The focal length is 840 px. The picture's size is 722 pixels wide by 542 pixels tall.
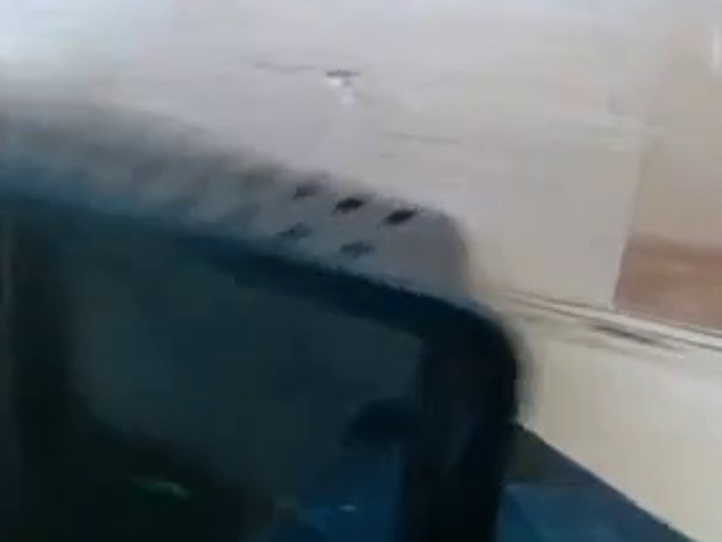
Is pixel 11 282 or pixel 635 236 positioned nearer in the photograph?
pixel 635 236

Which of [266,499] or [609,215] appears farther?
[266,499]

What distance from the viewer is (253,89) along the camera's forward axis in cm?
13.4

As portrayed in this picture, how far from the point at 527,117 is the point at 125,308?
2.85 inches

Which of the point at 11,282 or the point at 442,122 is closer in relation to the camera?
the point at 442,122

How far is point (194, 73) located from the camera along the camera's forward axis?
137 millimetres

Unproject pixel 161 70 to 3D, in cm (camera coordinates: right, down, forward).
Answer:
(-3.3, -3.3, 13.9)

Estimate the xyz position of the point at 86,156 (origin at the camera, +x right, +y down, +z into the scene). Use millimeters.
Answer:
(-48, -20, 145)

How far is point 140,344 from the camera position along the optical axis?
0.465ft

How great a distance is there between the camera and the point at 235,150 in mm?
139

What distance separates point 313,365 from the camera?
0.13 metres

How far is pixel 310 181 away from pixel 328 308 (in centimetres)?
2.2

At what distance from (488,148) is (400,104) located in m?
0.01

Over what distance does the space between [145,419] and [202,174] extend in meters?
0.04

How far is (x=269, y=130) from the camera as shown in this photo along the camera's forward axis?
0.446ft

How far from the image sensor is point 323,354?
0.13 meters

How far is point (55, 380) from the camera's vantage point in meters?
0.15

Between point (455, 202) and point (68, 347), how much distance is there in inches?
2.84

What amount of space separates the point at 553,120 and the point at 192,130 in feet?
0.20

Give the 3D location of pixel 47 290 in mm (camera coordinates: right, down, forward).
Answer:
(-55, 3, 144)

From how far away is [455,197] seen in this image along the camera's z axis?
129mm
